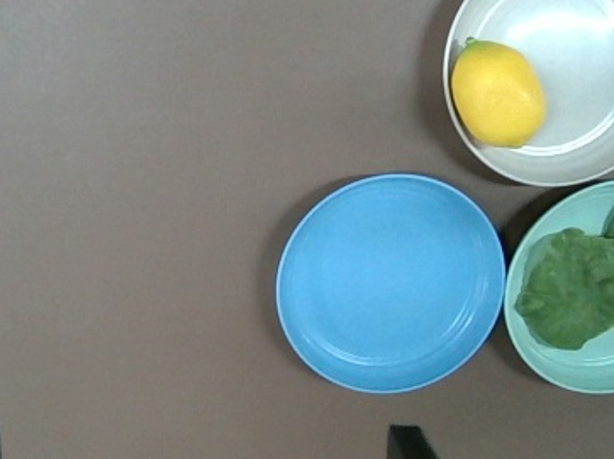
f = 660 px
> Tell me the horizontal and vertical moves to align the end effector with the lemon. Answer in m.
Right: 0.206 meters, up: 0.115 meters.
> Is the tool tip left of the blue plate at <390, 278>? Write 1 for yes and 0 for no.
1
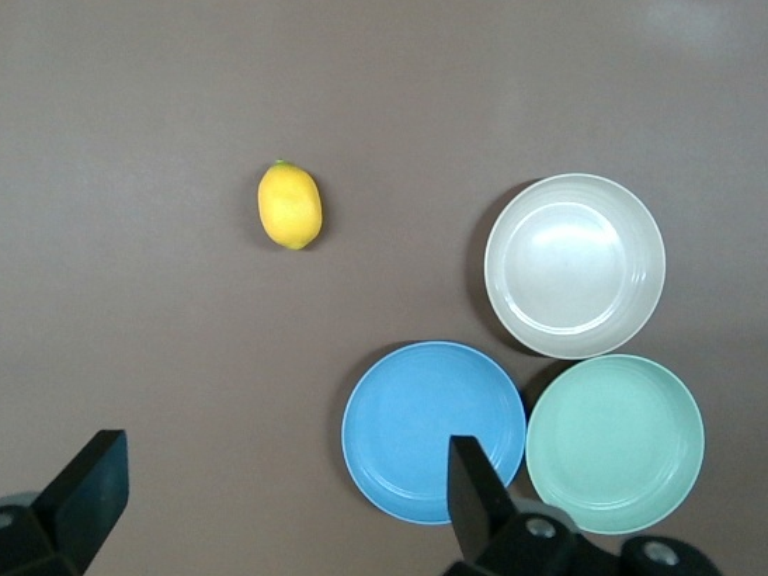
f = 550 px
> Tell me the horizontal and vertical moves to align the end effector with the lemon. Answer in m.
Left: 0.024 meters, up: 0.091 meters.
